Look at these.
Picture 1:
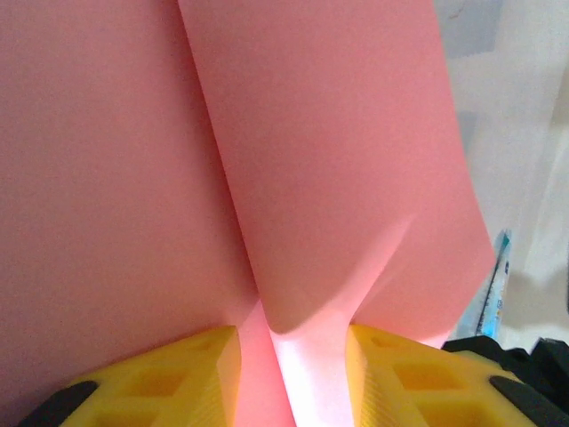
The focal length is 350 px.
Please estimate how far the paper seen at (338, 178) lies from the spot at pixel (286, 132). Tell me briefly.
Around 0.018 metres, point to point.
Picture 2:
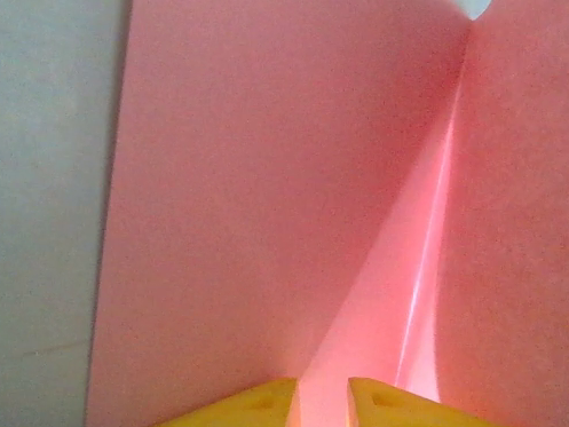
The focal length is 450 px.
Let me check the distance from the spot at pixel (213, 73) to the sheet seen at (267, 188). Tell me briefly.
Somewhere around 0.021 metres.
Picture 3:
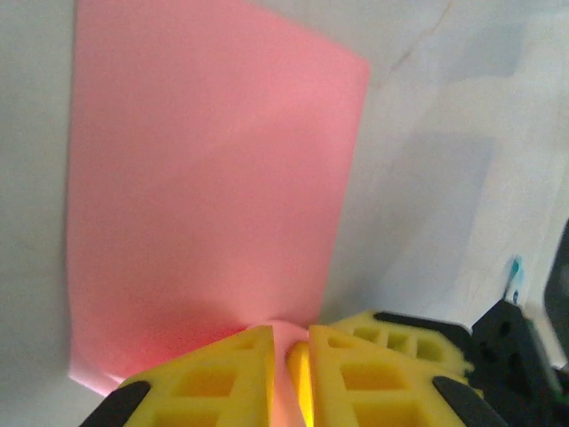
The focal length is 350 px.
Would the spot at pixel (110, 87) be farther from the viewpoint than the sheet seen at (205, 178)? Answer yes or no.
No.
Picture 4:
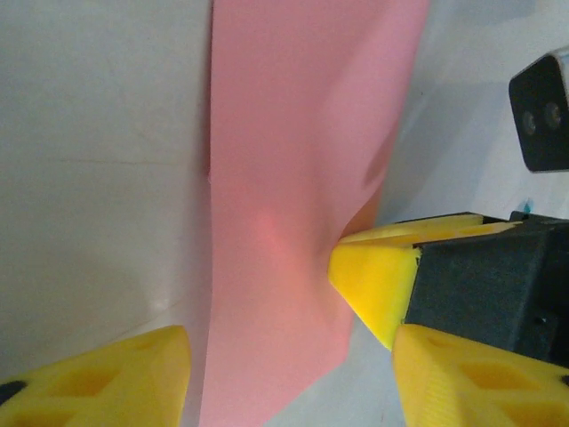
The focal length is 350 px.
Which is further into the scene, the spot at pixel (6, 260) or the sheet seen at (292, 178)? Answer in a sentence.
It would be the sheet seen at (292, 178).
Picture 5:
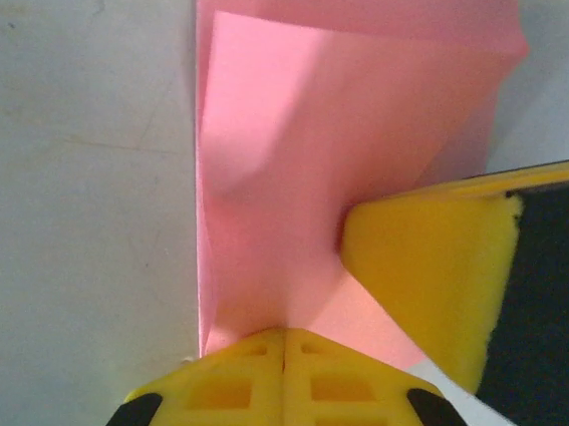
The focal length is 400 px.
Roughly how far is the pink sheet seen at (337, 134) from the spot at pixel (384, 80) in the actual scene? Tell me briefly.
Around 0.019 metres.
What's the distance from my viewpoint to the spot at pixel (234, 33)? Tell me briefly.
About 0.066 metres.
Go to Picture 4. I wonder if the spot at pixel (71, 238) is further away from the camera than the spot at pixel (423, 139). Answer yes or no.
No.
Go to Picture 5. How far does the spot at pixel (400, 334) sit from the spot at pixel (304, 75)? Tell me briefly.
roughly 0.088 metres
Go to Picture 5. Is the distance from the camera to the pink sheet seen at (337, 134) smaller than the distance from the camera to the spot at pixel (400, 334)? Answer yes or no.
Yes.
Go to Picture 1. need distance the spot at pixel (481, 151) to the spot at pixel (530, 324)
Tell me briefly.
Around 0.502 metres.
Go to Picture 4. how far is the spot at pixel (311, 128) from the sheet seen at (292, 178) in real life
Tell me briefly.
Somewhere around 0.018 metres.
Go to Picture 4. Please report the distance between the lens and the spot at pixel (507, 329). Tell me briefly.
Estimated at 0.102 metres.
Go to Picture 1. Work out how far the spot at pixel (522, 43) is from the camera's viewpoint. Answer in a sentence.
It's about 0.286 metres away.
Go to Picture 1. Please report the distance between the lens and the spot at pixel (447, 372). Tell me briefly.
Estimated at 0.068 metres.
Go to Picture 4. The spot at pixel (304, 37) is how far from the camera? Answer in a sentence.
The spot at pixel (304, 37) sits about 0.107 metres away.
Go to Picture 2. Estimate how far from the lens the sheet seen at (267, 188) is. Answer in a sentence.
I'd estimate 0.078 metres.
